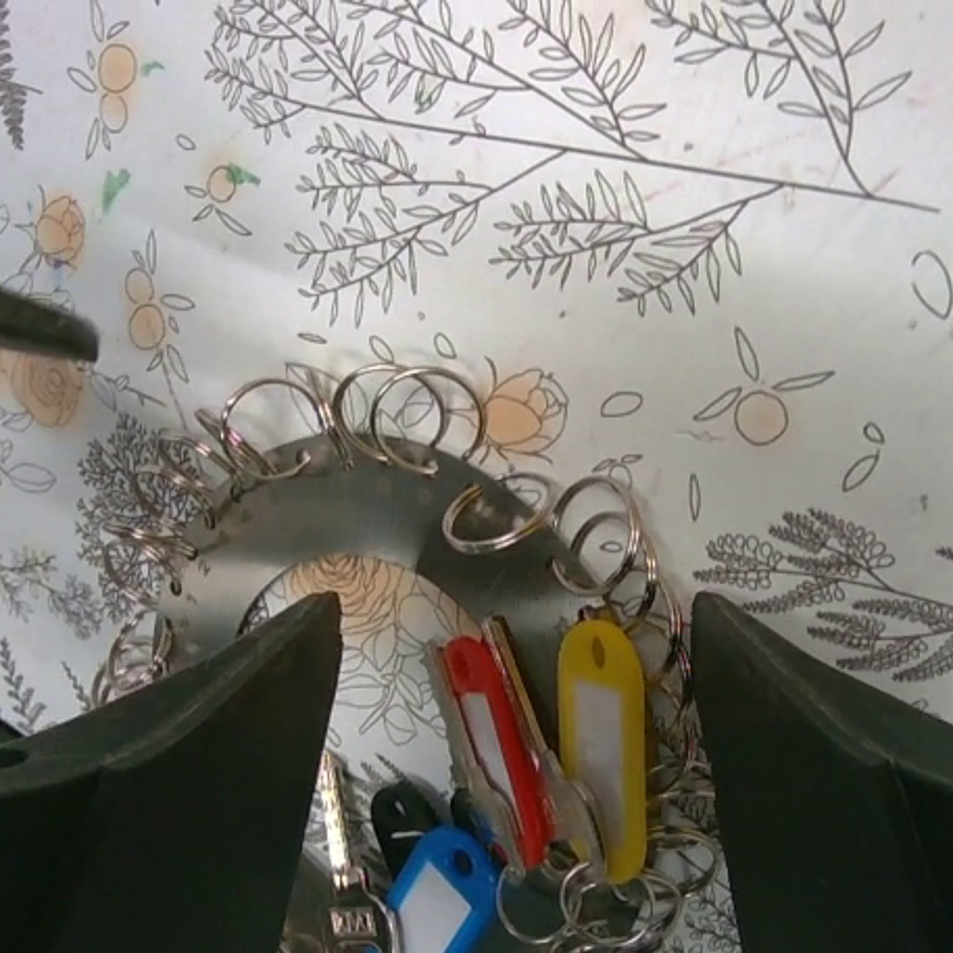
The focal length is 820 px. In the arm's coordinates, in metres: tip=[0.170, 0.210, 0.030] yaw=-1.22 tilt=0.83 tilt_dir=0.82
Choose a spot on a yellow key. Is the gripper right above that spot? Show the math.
Yellow key: pixel (599, 676)
Spot straight below the gripper: (551, 593)
Gap right in the image ≈ 0.014 m
Gap up in the image ≈ -0.012 m
Image right, in the arm's axes = (cos(yaw), sin(yaw)) = (cos(-1.22), sin(-1.22)) = (0.344, -0.939)
Image up, in the arm's axes = (-sin(yaw), cos(yaw)) = (0.939, 0.344)
Move = gap right × image right + gap up × image up = 0.014 × (0.344, -0.939) + (-0.012) × (0.939, 0.344) = (-0.006, -0.017) m
Target = tip + move = (0.170, 0.210) + (-0.006, -0.017) = (0.164, 0.193) m
Distance to move = √((-0.006)² + (-0.017)²) = 0.018 m
Lined up (within 0.02 m)? 0.018 < 0.02, so yes
